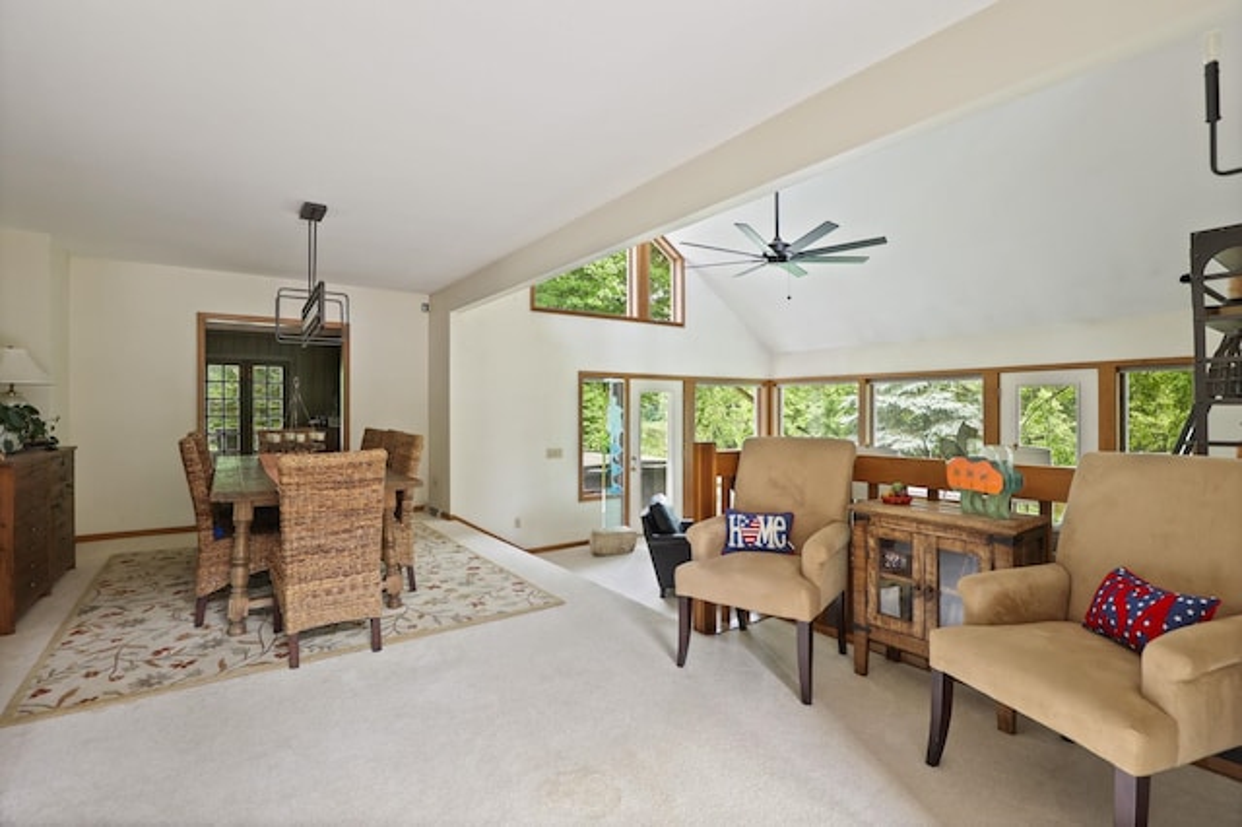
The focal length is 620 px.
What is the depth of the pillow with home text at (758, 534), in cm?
295.3
